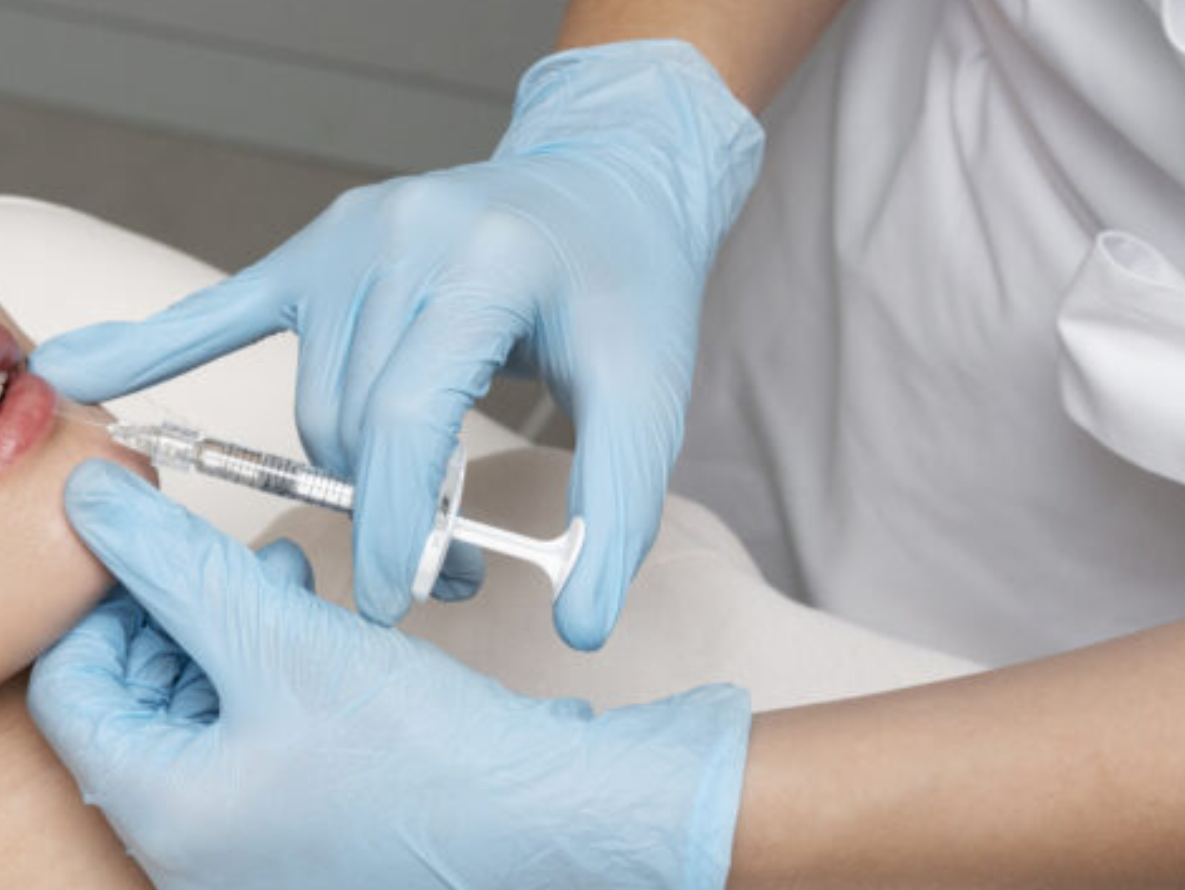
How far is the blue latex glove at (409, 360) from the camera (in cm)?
94.5
